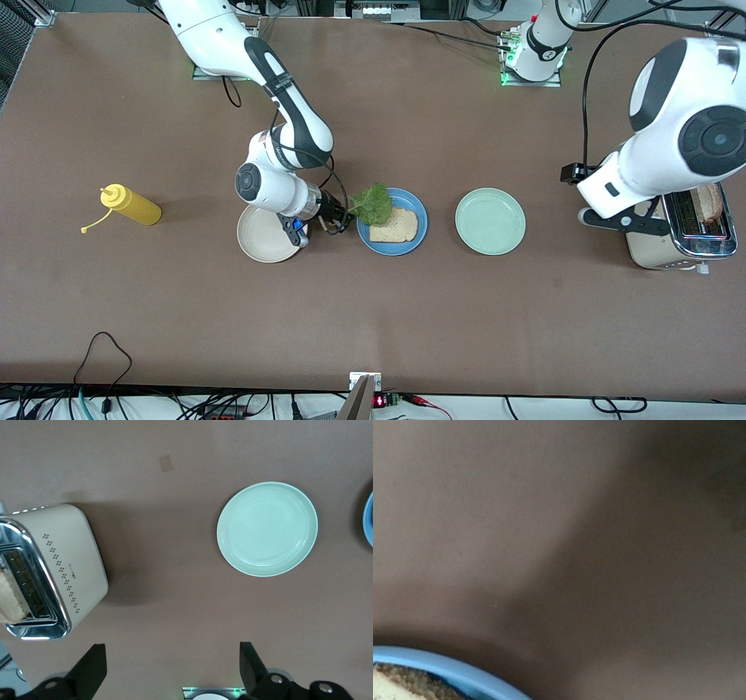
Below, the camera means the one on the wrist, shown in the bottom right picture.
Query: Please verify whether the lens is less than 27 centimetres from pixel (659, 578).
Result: yes
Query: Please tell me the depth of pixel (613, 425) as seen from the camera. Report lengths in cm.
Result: 16.0 centimetres
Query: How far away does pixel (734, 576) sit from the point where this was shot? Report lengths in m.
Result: 0.180 metres
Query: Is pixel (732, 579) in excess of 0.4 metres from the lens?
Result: no
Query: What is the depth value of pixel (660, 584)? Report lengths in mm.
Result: 187 millimetres
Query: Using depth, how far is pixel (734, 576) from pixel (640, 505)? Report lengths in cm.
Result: 4.5 centimetres
